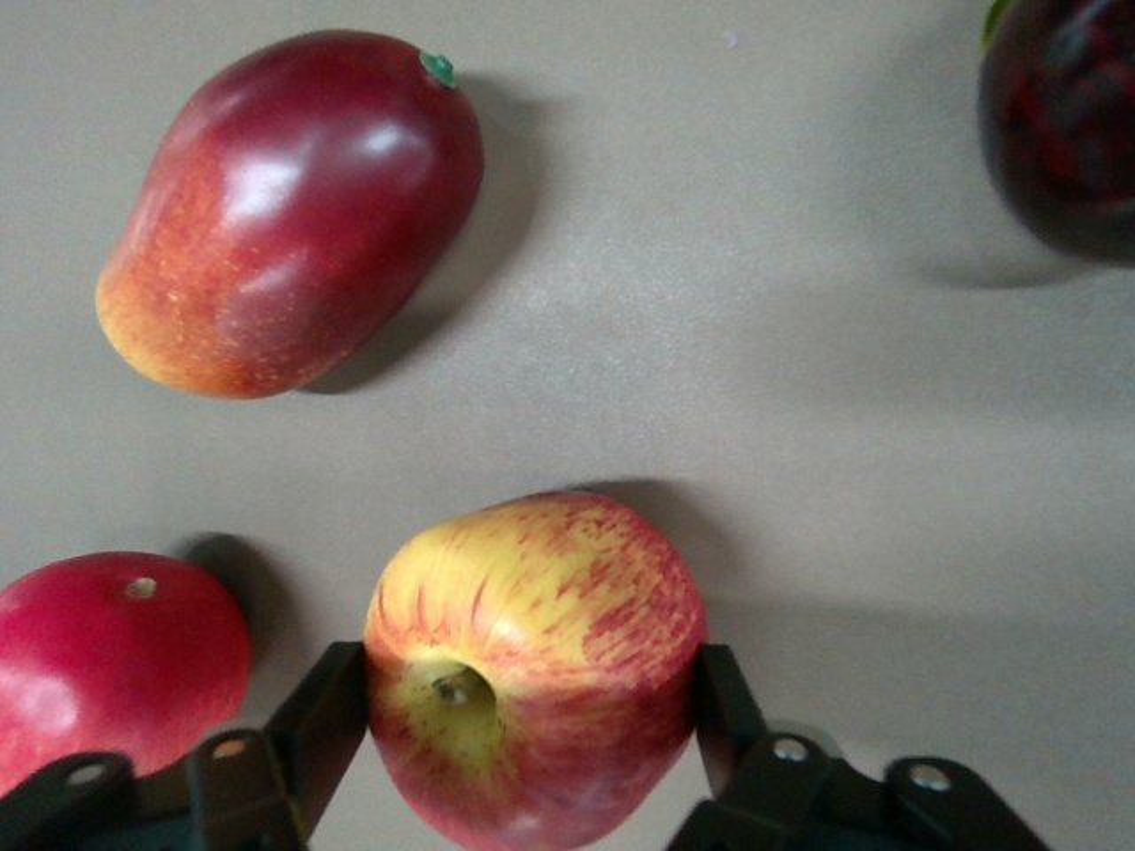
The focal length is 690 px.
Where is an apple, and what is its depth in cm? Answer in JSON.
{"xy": [534, 630], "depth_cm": 12.4}
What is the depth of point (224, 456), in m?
0.23
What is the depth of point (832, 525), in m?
0.16
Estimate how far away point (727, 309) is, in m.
0.16
